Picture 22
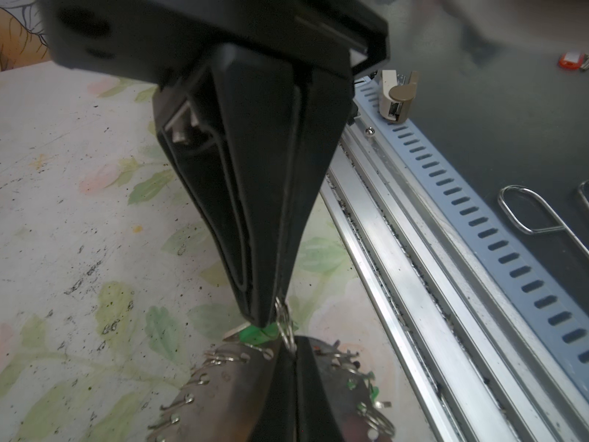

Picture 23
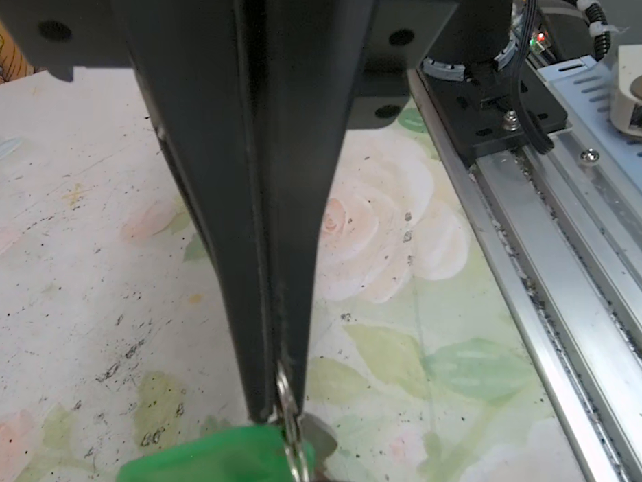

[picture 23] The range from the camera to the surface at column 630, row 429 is 189 mm.
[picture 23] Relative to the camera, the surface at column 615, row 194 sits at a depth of 261 mm.
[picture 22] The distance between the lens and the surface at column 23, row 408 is 166 mm.
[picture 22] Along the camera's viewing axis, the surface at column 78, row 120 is 322 mm out.
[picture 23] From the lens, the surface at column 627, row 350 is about 209 mm away.
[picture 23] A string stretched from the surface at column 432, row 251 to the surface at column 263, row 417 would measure 198 mm.
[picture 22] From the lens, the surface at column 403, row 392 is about 157 mm away.
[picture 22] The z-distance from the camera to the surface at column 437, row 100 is 291 mm.
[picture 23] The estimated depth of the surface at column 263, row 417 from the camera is 83 mm.
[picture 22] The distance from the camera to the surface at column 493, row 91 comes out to 291 mm.
